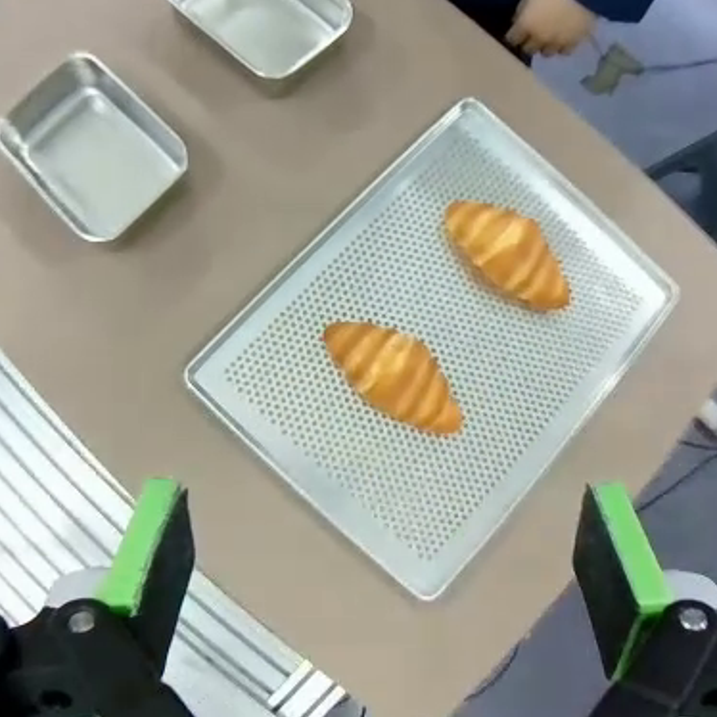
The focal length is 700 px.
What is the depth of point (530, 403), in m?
0.65
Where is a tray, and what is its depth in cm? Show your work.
Pixel: (579, 397)
Edges: (320, 233), (559, 454)
Span in pixels = √((559 − 320)² + (454 − 233)²) = 326 px
Physical span ≈ 31.1 cm
Depth = focal length × physical span ÷ span in pixels = 700 × 31.1 ÷ 326 = 66.8 cm
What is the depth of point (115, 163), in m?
0.65
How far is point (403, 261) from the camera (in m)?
0.66
